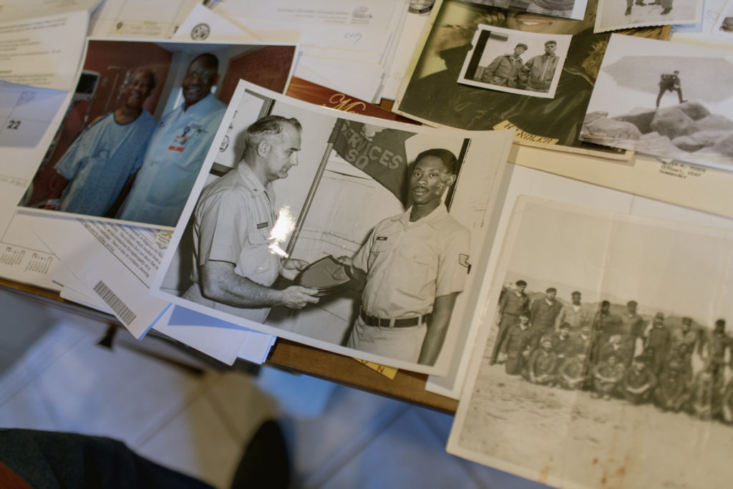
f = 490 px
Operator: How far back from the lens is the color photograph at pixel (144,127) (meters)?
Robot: About 0.374 meters
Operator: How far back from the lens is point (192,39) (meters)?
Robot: About 0.394 meters
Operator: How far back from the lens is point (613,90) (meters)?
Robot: About 0.313 meters
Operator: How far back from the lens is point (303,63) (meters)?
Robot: About 0.368 meters
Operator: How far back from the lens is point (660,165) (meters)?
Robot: About 0.302 meters
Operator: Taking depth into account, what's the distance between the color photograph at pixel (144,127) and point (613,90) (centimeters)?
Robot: About 33.5 centimeters
